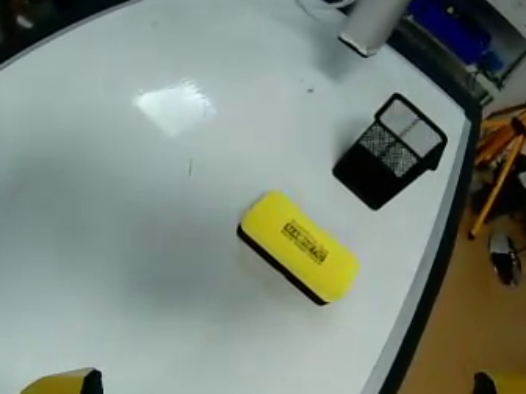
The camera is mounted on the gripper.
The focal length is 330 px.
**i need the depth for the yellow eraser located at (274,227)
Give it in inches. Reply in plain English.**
The estimated depth of the yellow eraser located at (274,227) from the camera is 11.4 inches.

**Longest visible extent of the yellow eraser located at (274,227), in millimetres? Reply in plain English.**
A ruler laid along the yellow eraser located at (274,227) would read about 111 millimetres.

